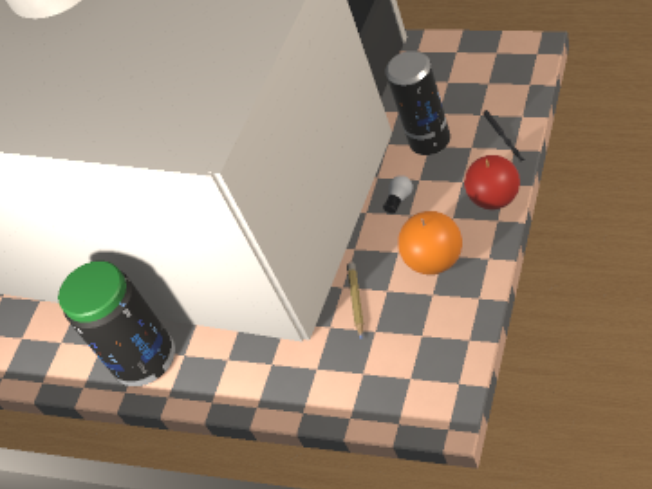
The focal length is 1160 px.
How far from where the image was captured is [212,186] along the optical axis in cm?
109.5

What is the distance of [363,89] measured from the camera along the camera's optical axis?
4.457 ft

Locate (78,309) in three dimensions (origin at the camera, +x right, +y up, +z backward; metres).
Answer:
(-0.252, -0.066, -1.221)

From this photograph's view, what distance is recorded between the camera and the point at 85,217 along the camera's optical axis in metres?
1.230

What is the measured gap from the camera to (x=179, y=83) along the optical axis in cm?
116.7

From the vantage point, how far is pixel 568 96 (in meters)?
2.360

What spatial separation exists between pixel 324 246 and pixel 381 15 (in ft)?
1.074

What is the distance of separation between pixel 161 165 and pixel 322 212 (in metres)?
0.243

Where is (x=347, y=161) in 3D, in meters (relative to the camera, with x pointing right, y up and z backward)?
(0.025, 0.096, -1.341)

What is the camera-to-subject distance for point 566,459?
189.2cm

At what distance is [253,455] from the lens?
6.768 feet

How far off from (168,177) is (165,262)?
6.70 inches

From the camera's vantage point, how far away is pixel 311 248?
1.279 meters

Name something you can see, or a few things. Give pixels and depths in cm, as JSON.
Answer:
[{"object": "can", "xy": [418, 101], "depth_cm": 133.9}, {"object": "jar", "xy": [116, 323], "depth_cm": 123.4}]
